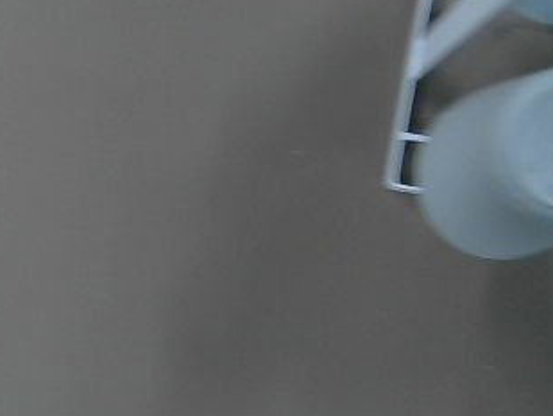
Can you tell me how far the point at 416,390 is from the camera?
0.453 m

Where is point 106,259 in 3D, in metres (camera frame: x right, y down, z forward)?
(-0.092, 0.027, 0.445)

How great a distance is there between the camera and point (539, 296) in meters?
0.461

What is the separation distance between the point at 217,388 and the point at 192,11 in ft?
0.670

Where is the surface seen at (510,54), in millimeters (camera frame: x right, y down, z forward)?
(123, -81, 469)

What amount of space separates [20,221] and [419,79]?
22.8 cm

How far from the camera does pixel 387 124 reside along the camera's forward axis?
0.461 meters

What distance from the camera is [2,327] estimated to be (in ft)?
1.436

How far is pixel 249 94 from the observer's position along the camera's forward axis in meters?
0.457

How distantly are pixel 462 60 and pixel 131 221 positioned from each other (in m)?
0.197

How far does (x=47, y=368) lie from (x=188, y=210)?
4.55 inches

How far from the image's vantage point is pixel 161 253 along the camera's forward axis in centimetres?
44.7

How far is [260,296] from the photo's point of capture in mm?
450

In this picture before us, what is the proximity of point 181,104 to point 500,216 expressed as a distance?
0.641 feet

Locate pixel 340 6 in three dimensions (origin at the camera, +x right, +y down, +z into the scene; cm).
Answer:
(3.4, -10.8, 46.4)

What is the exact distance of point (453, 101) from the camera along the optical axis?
46.5cm

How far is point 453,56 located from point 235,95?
0.387ft

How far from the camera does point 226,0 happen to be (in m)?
0.460
